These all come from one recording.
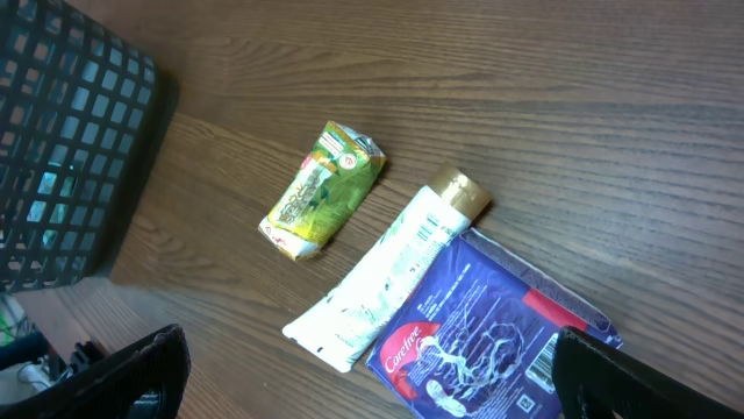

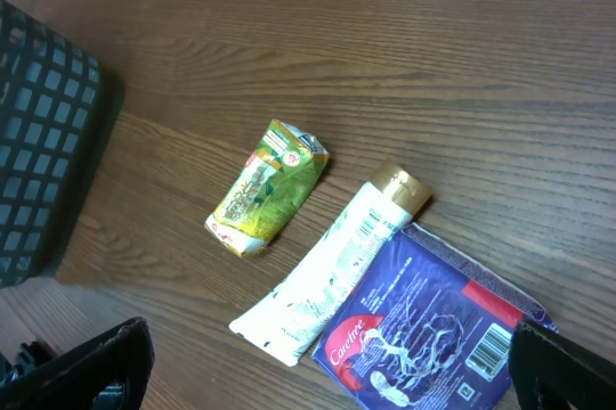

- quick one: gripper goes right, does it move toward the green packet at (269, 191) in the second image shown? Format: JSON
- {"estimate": false}
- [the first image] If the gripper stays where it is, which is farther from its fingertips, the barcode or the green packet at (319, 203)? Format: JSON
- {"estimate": "green packet"}
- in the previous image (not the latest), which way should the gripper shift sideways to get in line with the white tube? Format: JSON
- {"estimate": "left"}
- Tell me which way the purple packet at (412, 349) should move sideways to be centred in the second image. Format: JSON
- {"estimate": "left"}
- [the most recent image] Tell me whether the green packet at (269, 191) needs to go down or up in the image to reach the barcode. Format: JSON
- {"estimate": "down"}
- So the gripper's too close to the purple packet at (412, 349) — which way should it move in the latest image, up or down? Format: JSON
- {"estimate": "up"}
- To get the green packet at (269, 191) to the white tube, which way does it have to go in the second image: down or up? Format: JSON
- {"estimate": "down"}
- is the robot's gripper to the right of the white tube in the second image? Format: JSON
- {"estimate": true}
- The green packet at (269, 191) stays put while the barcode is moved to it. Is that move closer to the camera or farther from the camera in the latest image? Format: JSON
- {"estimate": "farther"}
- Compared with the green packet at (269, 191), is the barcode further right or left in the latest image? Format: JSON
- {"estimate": "right"}
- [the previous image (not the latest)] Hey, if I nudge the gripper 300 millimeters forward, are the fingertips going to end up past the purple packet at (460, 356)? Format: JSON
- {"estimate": true}
